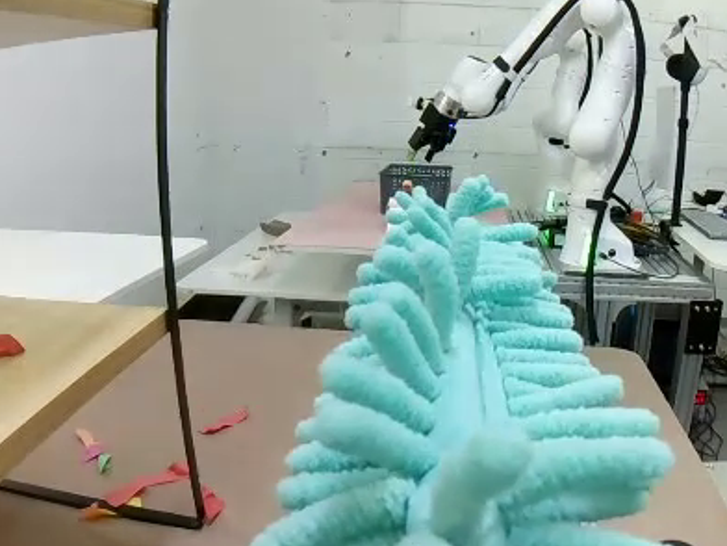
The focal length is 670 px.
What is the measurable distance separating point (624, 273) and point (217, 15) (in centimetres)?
242.0

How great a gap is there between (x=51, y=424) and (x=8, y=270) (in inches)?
36.65

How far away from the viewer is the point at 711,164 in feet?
9.865

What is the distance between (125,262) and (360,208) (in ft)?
3.462

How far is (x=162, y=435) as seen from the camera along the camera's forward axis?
56.4 cm

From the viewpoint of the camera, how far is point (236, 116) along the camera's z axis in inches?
128.85

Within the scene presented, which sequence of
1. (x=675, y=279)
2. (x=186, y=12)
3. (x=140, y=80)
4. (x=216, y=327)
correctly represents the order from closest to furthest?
(x=216, y=327)
(x=675, y=279)
(x=140, y=80)
(x=186, y=12)

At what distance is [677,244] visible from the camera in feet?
6.141

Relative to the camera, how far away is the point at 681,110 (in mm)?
1893

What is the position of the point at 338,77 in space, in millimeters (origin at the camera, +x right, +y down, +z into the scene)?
(-129, -948, 3172)

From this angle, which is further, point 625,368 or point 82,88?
point 82,88

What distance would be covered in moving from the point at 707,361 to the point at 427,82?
6.129 feet

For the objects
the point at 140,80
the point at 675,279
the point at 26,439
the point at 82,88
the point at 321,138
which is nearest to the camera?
the point at 26,439

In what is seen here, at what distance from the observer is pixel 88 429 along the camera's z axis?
0.564 meters

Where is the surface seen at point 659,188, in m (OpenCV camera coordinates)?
(1.117, -0.325, 2.368)

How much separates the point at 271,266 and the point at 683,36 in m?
1.451

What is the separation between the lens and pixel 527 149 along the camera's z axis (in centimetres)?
288.9

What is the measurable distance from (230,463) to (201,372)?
7.41 inches

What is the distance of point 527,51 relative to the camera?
5.268 ft

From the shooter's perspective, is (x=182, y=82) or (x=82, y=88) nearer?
(x=82, y=88)

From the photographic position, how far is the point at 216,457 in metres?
0.531

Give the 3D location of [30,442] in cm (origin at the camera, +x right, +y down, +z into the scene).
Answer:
(-14.2, 7.0, 25.5)

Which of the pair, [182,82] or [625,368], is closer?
[625,368]
